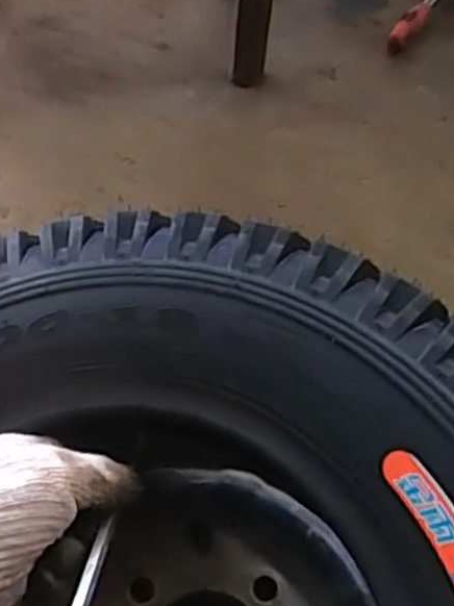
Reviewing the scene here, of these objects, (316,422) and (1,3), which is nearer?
(316,422)

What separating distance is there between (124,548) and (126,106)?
1.882ft

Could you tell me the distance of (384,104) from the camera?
93.3 cm

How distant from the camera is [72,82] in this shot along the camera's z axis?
3.005 feet

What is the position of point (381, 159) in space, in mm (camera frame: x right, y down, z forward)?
(173, -160, 877)

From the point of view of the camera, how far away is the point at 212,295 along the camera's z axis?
1.366 feet

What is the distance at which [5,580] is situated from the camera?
0.35 metres

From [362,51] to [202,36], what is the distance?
0.20 metres

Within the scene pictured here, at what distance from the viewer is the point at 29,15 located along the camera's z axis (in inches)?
38.57

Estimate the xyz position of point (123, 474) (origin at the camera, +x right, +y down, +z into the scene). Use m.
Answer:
(-0.058, 0.096, 0.423)

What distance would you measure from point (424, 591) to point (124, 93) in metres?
0.71

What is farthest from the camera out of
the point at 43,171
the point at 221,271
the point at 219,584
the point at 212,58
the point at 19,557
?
the point at 212,58

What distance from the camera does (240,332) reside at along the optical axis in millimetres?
405

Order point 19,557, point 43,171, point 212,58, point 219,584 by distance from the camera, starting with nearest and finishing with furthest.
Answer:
point 19,557 < point 219,584 < point 43,171 < point 212,58

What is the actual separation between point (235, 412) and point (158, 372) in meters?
0.05

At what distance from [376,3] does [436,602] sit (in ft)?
2.98

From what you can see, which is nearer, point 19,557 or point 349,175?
point 19,557

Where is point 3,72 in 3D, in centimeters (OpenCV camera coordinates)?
(-26.9, -27.8, 91.4)

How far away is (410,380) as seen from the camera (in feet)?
1.25

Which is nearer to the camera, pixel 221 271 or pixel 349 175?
pixel 221 271

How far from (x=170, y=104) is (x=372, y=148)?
0.791ft

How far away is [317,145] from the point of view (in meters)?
0.90

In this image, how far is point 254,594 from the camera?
0.50m
